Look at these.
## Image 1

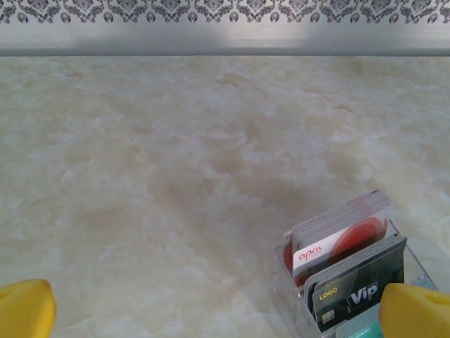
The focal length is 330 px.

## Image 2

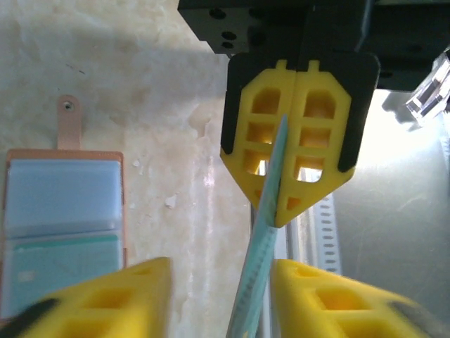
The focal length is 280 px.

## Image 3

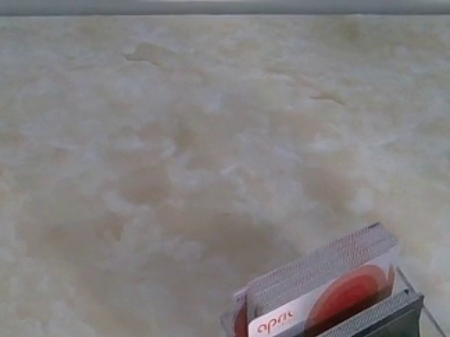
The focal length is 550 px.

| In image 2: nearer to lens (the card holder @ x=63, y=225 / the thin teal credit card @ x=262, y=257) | thin teal credit card |
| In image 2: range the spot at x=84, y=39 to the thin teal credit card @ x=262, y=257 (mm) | 337 |
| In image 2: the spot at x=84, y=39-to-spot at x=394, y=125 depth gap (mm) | 214 |
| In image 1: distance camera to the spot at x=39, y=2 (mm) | 442 |
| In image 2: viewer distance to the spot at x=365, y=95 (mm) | 90 |
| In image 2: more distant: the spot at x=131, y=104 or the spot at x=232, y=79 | spot at x=131, y=104 |
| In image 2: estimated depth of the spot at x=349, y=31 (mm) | 88 |
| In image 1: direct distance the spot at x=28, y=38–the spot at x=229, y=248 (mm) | 433 |
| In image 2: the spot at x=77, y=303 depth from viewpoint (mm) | 63 |
